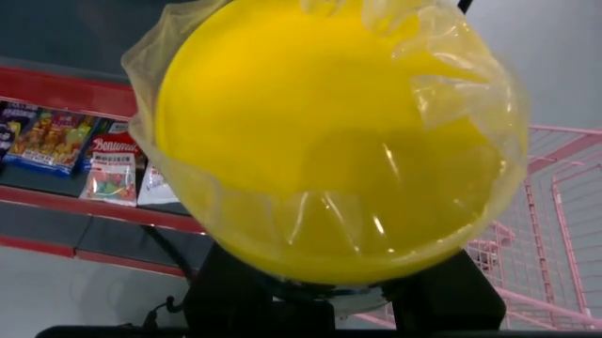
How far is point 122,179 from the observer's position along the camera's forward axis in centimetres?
70.0

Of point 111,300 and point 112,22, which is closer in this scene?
point 112,22

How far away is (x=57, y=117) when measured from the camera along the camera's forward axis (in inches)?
29.67

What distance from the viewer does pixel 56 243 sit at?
103.8 cm

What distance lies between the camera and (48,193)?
69.9cm

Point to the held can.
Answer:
(328, 141)

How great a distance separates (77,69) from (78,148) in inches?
19.17

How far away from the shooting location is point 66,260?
1.110 meters

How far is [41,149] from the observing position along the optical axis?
715 mm

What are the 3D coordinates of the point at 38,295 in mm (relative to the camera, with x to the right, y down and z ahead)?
(-889, 431, 1065)

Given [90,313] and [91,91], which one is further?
[90,313]

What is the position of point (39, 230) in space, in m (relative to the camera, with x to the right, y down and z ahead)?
(-0.879, 0.206, 1.053)

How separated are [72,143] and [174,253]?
477 millimetres

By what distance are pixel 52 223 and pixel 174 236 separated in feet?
1.383

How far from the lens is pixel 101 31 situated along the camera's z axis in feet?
1.192

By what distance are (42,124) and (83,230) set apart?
18.24 inches

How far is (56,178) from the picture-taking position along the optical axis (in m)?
0.710
